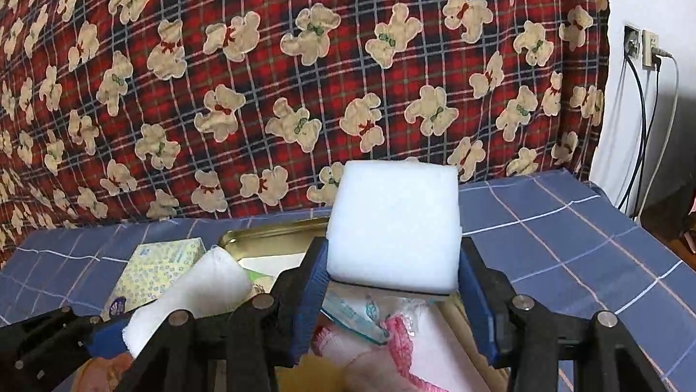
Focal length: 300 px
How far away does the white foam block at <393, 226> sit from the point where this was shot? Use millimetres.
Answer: It's roughly 115 millimeters from the lens.
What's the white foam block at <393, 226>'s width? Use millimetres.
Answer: 54 millimeters or so.
